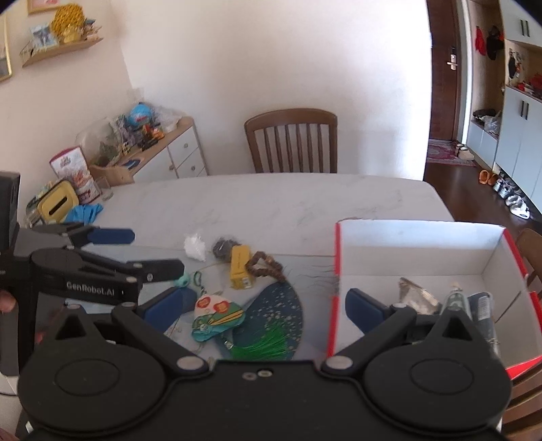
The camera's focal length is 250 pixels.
Straight-line distance, the spot at [208, 315] to the spot at [425, 133]?
[1] 133.6 centimetres
[2] 29.8 centimetres
[3] 14.1 centimetres
[4] 63.1 centimetres
-> [1]
Camera-to-spot at [425, 133] range?
[1] 451.3 centimetres
[2] 106.3 centimetres
[3] 219.0 centimetres
-> [2]
Judging from the image, how far is the spot at [480, 201] from the spot at [259, 178]?
[1] 201.0 centimetres
[2] 283.8 centimetres
-> [1]
What depth would a depth sensor at the camera report for the spot at [208, 315]?
[1] 32.7 centimetres
[2] 21.4 centimetres
-> [1]
